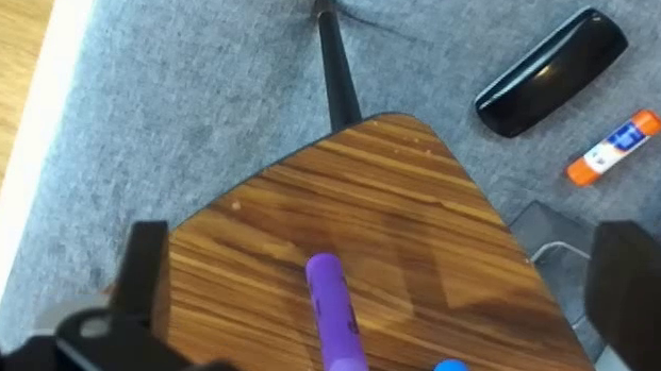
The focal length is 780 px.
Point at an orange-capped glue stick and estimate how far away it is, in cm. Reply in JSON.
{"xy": [641, 128], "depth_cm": 79.7}
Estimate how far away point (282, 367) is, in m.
0.40
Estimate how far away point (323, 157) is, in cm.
36.4
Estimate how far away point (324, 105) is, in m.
0.87
